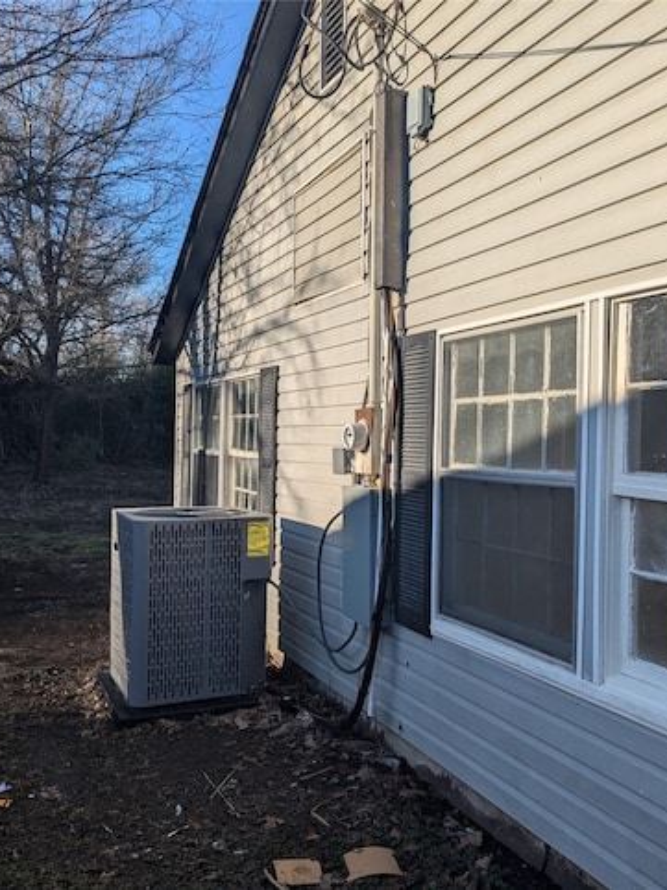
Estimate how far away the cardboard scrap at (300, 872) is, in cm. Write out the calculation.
Edge pixels: (274, 872), (322, 871)
Actual span: about 19.1 cm
Apparent span = sqrt((322 - 274)^2 + (872 - 871)^2) = 48 px
Focal length: about 880 px
Distance from the camera = focal length * actual span / apparent span = 880 * 19.1 / 48 = 350.2 cm
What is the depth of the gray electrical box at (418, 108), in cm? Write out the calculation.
Edge pixels: (421, 85), (420, 139)
Actual span: about 28.2 cm
Apparent span = sqrt((421 - 420)^2 + (139 - 85)^2) = 54 px
Distance from the camera = focal length * actual span / apparent span = 880 * 28.2 / 54 = 459.6 cm
